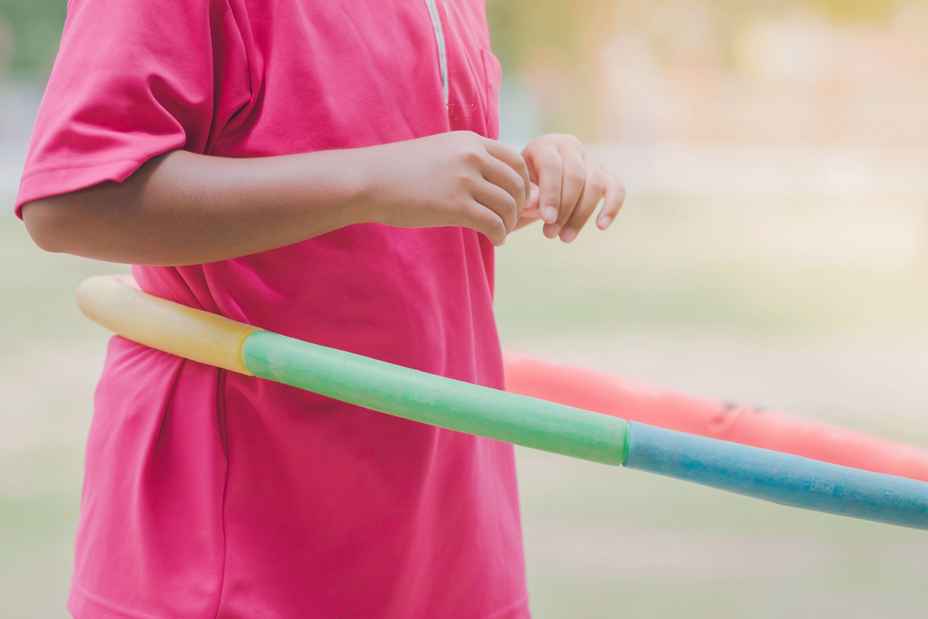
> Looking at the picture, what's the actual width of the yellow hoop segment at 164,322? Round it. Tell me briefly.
Close to 1 in.
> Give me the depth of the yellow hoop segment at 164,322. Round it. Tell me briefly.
27 in.
